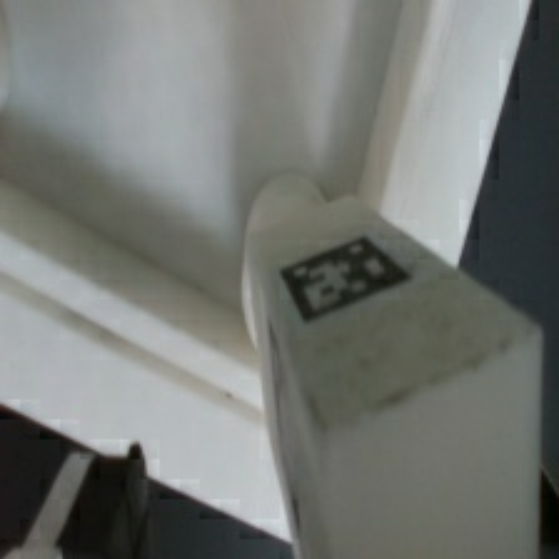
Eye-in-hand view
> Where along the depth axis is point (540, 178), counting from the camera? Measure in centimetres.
Around 14.7 cm.
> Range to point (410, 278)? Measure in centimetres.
Around 6.7 cm.
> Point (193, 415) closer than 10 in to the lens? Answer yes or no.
Yes.
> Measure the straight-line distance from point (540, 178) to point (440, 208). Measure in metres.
Around 0.059 m.
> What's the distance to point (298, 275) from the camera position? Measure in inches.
Around 2.9 in.
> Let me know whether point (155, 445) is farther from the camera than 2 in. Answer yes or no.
Yes.
